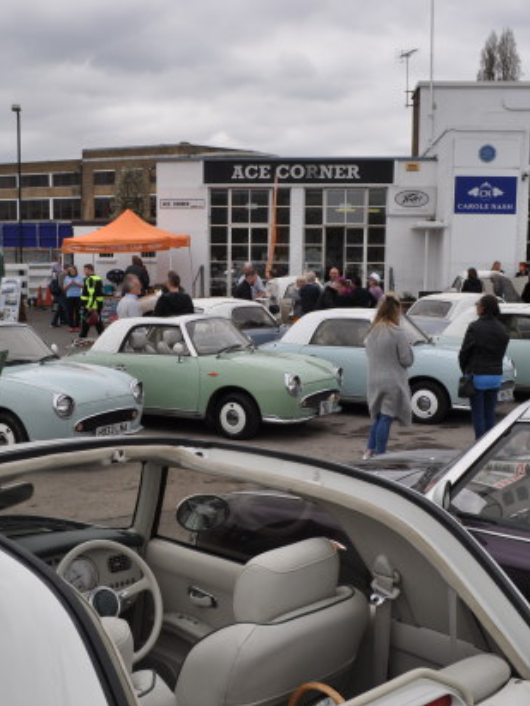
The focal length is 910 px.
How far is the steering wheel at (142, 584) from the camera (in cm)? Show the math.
Opposite edges: (75, 546), (155, 643)
Actual size ≈ 38.1 cm
Apparent size = √((155 - 75)² + (643 - 546)²) = 126 px
Depth = focal length · actual size / apparent size = 910 · 38.1 / 126 = 275.2 cm
